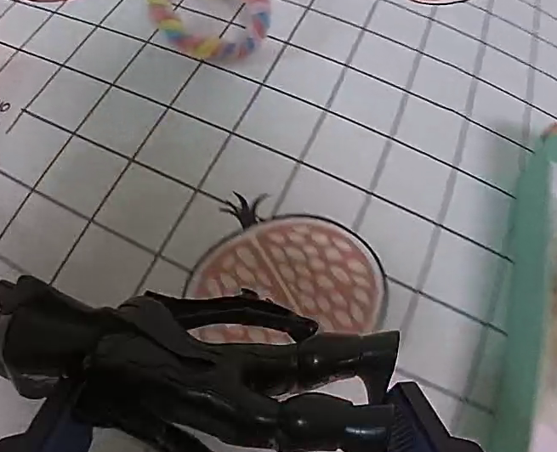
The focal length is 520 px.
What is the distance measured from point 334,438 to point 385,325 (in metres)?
0.083

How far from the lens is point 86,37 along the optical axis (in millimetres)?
225

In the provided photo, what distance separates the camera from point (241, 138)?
0.204m

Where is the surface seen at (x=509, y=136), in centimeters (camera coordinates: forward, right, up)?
(21.9, 10.5, 4.1)

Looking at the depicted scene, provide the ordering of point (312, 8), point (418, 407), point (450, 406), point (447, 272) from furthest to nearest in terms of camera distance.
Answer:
point (312, 8)
point (447, 272)
point (450, 406)
point (418, 407)

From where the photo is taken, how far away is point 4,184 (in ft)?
0.611

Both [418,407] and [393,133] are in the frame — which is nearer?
[418,407]

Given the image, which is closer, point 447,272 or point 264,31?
point 447,272

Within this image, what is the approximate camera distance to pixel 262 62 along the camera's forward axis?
22.4cm

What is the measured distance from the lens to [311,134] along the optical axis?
0.208 meters

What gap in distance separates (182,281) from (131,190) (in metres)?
0.042

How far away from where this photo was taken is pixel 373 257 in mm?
186

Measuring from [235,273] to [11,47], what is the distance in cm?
16.1

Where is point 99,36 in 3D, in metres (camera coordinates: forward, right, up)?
(0.226, -0.083, 0.091)

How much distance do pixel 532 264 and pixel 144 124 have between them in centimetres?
15.7

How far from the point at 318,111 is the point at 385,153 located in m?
0.033

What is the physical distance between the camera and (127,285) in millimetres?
173

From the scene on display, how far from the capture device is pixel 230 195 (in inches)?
7.56

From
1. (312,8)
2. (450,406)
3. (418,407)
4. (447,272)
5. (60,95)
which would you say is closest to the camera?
(418,407)

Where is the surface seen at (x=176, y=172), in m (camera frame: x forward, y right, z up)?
(0.195, -0.038, 0.020)

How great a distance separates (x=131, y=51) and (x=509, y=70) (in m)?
0.185

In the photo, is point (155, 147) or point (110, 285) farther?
point (155, 147)

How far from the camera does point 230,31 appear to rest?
0.232m
